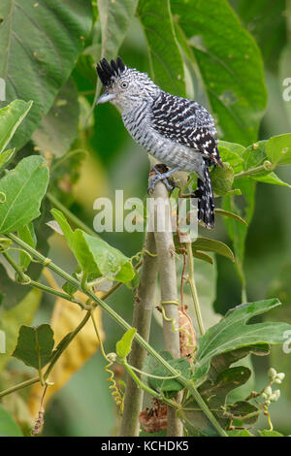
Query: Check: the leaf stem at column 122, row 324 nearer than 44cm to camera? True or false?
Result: False.
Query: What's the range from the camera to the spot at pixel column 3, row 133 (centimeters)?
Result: 80.5cm.
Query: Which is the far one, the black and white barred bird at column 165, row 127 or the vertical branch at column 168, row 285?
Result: The black and white barred bird.
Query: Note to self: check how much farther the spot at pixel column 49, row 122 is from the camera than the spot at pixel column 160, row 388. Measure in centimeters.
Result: 36.0cm.
